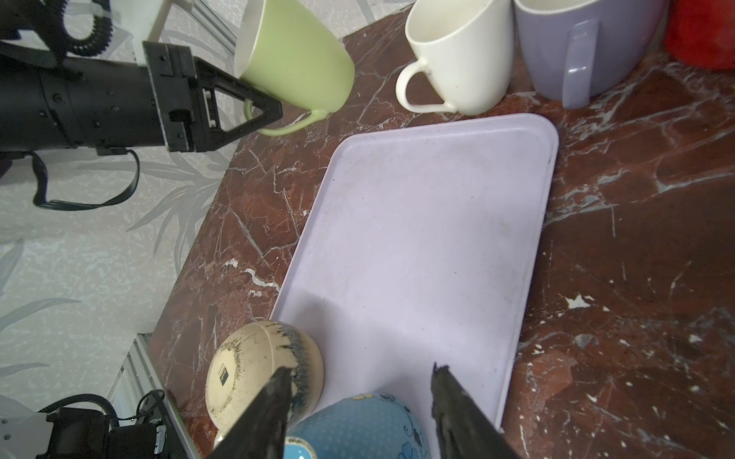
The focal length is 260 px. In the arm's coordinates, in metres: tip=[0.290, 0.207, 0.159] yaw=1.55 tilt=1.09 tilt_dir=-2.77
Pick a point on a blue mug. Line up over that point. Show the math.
Blue mug: at (368, 426)
Going straight down, the gripper lands at: (467, 379)
Offset right in the image ≈ -0.052 m
Offset up in the image ≈ -0.025 m
Image right, in the arm's axes = (cos(yaw), sin(yaw)) = (cos(1.55), sin(1.55)) = (0.021, 1.000)
Image up, in the arm's axes = (-sin(yaw), cos(yaw)) = (-1.000, 0.021)
Move = offset right × image right + offset up × image up = -0.052 × (0.021, 1.000) + (-0.025) × (-1.000, 0.021) = (0.024, -0.053) m
Target = tip + move = (0.290, 0.207) + (0.024, -0.053) = (0.314, 0.154) m
Distance to move = √(0.024² + (-0.053)²) = 0.058 m
Lined up before moving (within 0.02 m)? 0.058 ≥ 0.02, so no
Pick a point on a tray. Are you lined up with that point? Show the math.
Tray: at (407, 284)
Going straight down, the gripper lands at: (467, 379)
Offset right in the image ≈ -0.042 m
Offset up in the image ≈ 0.078 m
Image right, in the arm's axes = (cos(yaw), sin(yaw)) = (cos(1.55), sin(1.55)) = (0.021, 1.000)
Image up, in the arm's axes = (-sin(yaw), cos(yaw)) = (-1.000, 0.021)
Move = offset right × image right + offset up × image up = -0.042 × (0.021, 1.000) + 0.078 × (-1.000, 0.021) = (-0.079, -0.040) m
Target = tip + move = (0.290, 0.207) + (-0.079, -0.040) = (0.211, 0.167) m
Distance to move = √((-0.079)² + (-0.040)²) = 0.089 m
Lined up (within 0.02 m)? 0.089 ≥ 0.02, so no
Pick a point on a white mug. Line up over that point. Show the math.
White mug: at (458, 32)
Going straight down, the gripper lands at: (467, 379)
Offset right in the image ≈ 0.066 m (measured parallel to the ground, though from here the point appears left of the landing spot)
Offset up in the image ≈ 0.213 m
Image right, in the arm's axes = (cos(yaw), sin(yaw)) = (cos(1.55), sin(1.55)) = (0.021, 1.000)
Image up, in the arm's axes = (-sin(yaw), cos(yaw)) = (-1.000, 0.021)
Move = offset right × image right + offset up × image up = 0.066 × (0.021, 1.000) + 0.213 × (-1.000, 0.021) = (-0.212, 0.070) m
Target = tip + move = (0.290, 0.207) + (-0.212, 0.070) = (0.078, 0.277) m
Distance to move = √((-0.212)² + 0.070²) = 0.223 m
Lined up before moving (within 0.02 m)? 0.223 ≥ 0.02, so no
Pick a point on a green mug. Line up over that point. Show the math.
Green mug: at (292, 59)
Going straight down, the gripper lands at: (467, 379)
Offset right in the image ≈ -0.058 m
Offset up in the image ≈ 0.230 m
Image right, in the arm's axes = (cos(yaw), sin(yaw)) = (cos(1.55), sin(1.55)) = (0.021, 1.000)
Image up, in the arm's axes = (-sin(yaw), cos(yaw)) = (-1.000, 0.021)
Move = offset right × image right + offset up × image up = -0.058 × (0.021, 1.000) + 0.230 × (-1.000, 0.021) = (-0.231, -0.053) m
Target = tip + move = (0.290, 0.207) + (-0.231, -0.053) = (0.059, 0.154) m
Distance to move = √((-0.231)² + (-0.053)²) = 0.237 m
Lined up before moving (within 0.02 m)? 0.237 ≥ 0.02, so no
